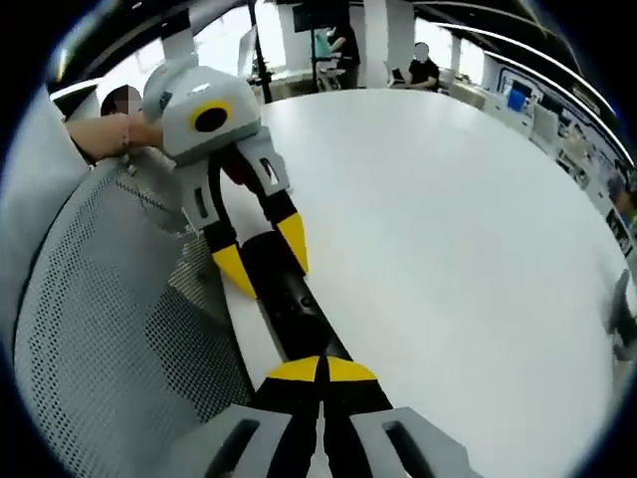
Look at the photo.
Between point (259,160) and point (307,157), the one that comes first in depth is point (259,160).
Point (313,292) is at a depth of 17.0 cm.
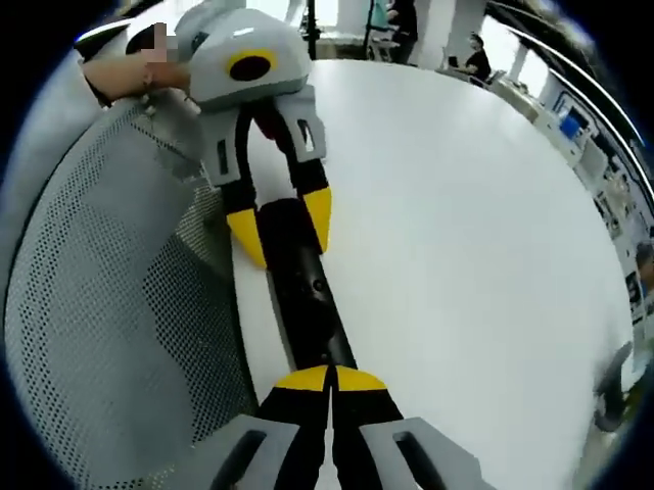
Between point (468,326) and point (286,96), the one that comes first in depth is point (286,96).
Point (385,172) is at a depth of 21.7 cm.
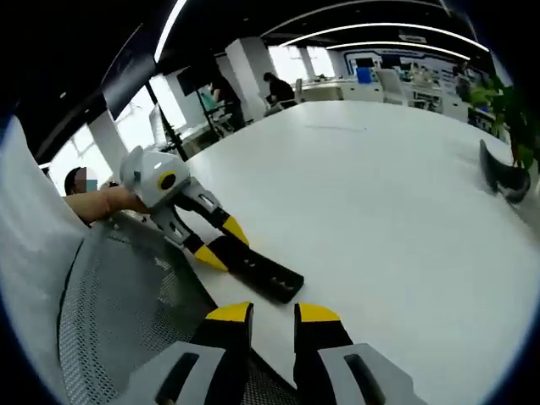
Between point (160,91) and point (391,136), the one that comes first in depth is point (391,136).
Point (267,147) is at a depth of 55.0 cm.
